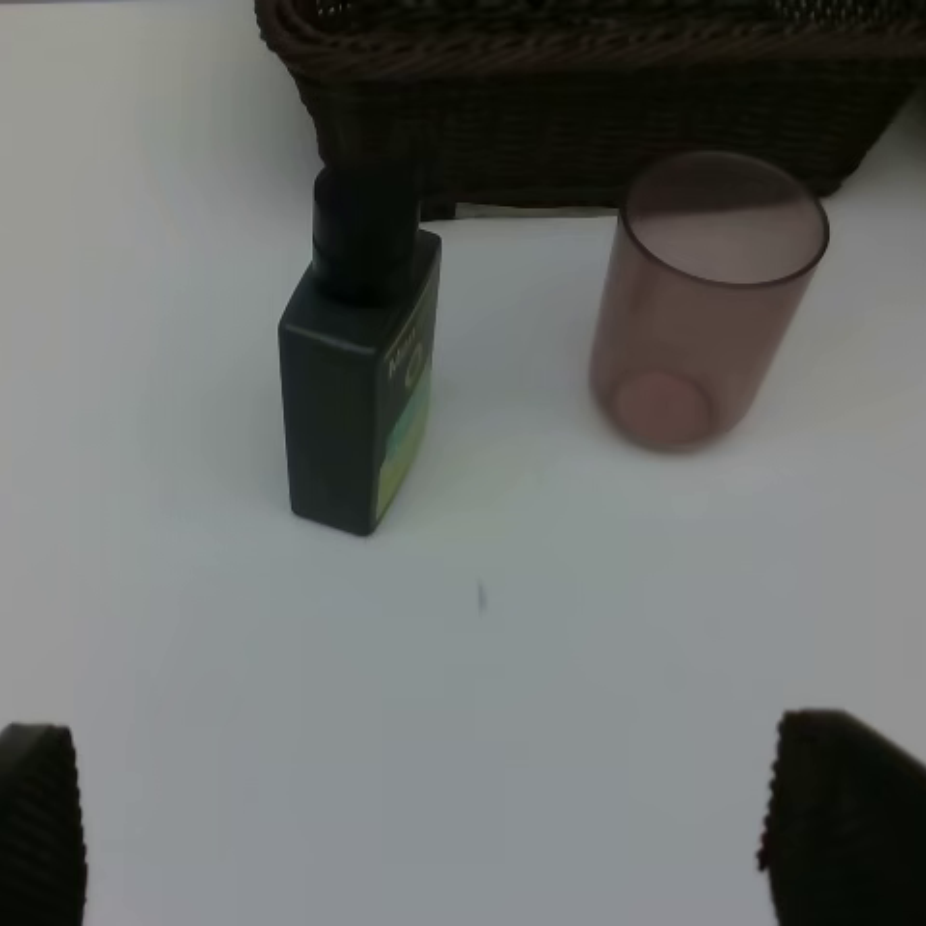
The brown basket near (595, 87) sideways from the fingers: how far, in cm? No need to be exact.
8cm right
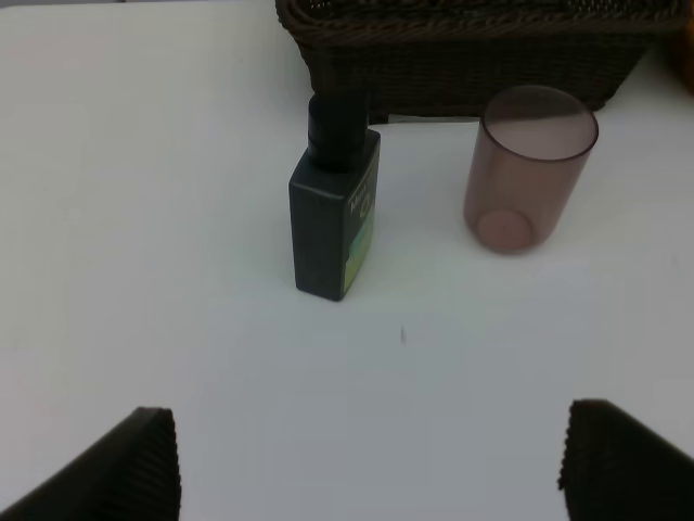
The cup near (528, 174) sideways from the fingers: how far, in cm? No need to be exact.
10cm right
